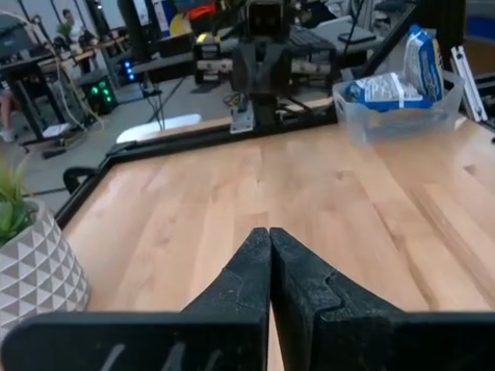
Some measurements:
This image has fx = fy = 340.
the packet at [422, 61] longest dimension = 11.8 centimeters.
